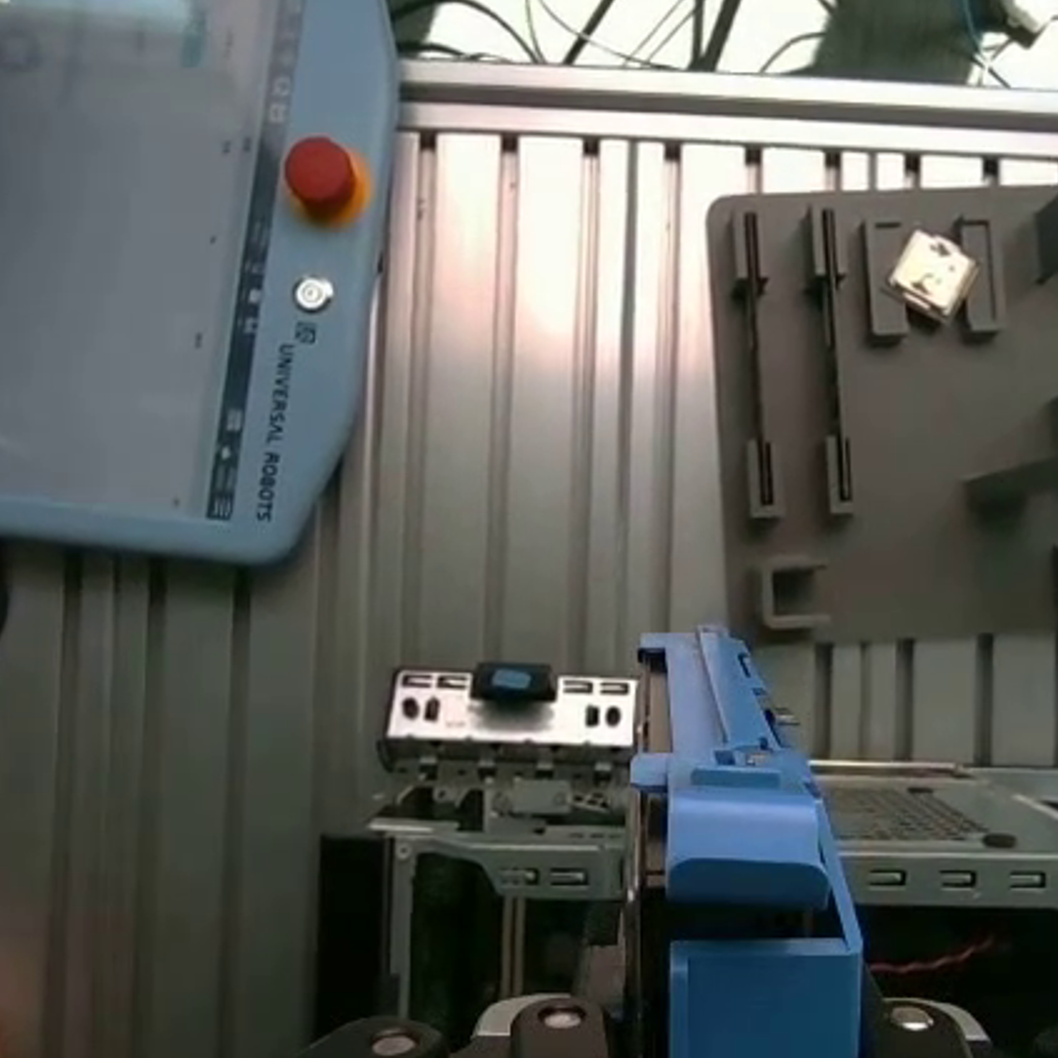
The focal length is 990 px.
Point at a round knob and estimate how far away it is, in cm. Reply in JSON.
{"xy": [318, 171], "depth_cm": 42.4}
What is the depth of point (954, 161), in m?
0.490
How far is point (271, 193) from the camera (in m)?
0.444
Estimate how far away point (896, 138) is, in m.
0.489
